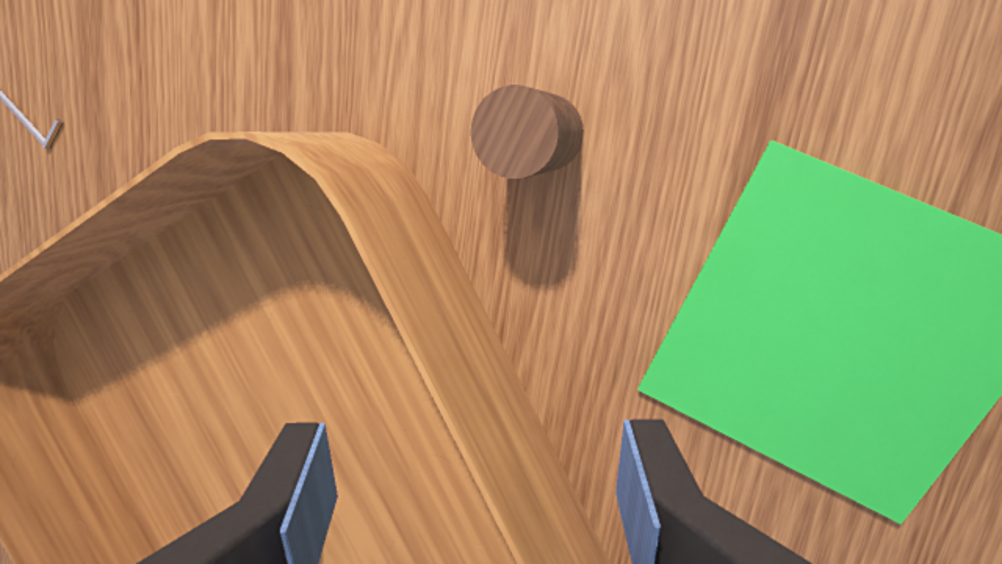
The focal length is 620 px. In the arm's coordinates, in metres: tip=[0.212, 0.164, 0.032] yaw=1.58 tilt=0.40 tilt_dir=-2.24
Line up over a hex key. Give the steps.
Hex key: pixel (30, 126)
Spot straight below the gripper: (582, 308)
Offset right in the picture ≈ -0.262 m
Offset up in the picture ≈ 0.067 m
Picture right, in the arm's axes = (cos(yaw), sin(yaw)) = (cos(1.58), sin(1.58)) = (-0.009, 1.000)
Picture up, in the arm's axes = (-sin(yaw), cos(yaw)) = (-1.000, -0.009)
Move = offset right × picture right + offset up × picture up = -0.262 × (-0.009, 1.000) + 0.067 × (-1.000, -0.009) = (-0.065, -0.263) m
Target = tip + move = (0.212, 0.164) + (-0.065, -0.263) = (0.147, -0.099) m
Length of the move = √((-0.065)² + (-0.263)²) = 0.271 m
Already lined up (within 0.02 m)? 0.271 ≥ 0.02, so no
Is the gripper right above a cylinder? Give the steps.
Cylinder: pixel (525, 132)
Spot straight below the gripper: (582, 308)
Offset right in the picture ≈ -0.011 m
Offset up in the picture ≈ 0.063 m
Picture right, in the arm's axes = (cos(yaw), sin(yaw)) = (cos(1.58), sin(1.58)) = (-0.009, 1.000)
Picture up, in the arm's axes = (-sin(yaw), cos(yaw)) = (-1.000, -0.009)
Move = offset right × picture right + offset up × picture up = -0.011 × (-0.009, 1.000) + 0.063 × (-1.000, -0.009) = (-0.063, -0.012) m
Target = tip + move = (0.212, 0.164) + (-0.063, -0.012) = (0.149, 0.152) m
Length of the move = √((-0.063)² + (-0.012)²) = 0.064 m
Lined up (within 0.02 m)? 0.064 ≥ 0.02, so no
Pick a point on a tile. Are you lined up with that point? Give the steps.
Tile: pixel (839, 331)
Spot straight below the gripper: (582, 308)
Offset right in the picture ≈ 0.084 m
Offset up in the picture ≈ 0.000 m
Picture right, in the arm's axes = (cos(yaw), sin(yaw)) = (cos(1.58), sin(1.58)) = (-0.009, 1.000)
Picture up, in the arm's axes = (-sin(yaw), cos(yaw)) = (-1.000, -0.009)
Move = offset right × picture right + offset up × picture up = 0.084 × (-0.009, 1.000) + 0.000 × (-1.000, -0.009) = (-0.001, 0.084) m
Target = tip + move = (0.212, 0.164) + (-0.001, 0.084) = (0.211, 0.248) m
Length of the move = √((-0.001)² + 0.084²) = 0.084 m
Lined up (within 0.02 m)? 0.084 ≥ 0.02, so no
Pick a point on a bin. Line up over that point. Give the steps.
Bin: pixel (254, 342)
Spot straight below the gripper: (582, 308)
Offset right in the picture ≈ -0.146 m
Offset up in the picture ≈ -0.027 m
Picture right, in the arm's axes = (cos(yaw), sin(yaw)) = (cos(1.58), sin(1.58)) = (-0.009, 1.000)
Picture up, in the arm's axes = (-sin(yaw), cos(yaw)) = (-1.000, -0.009)
Move = offset right × picture right + offset up × picture up = -0.146 × (-0.009, 1.000) + (-0.027) × (-1.000, -0.009) = (0.028, -0.146) m
Target = tip + move = (0.212, 0.164) + (0.028, -0.146) = (0.240, 0.018) m
Length of the move = √(0.028² + (-0.146)²) = 0.149 m
Already lined up (within 0.02 m)? 0.149 ≥ 0.02, so no
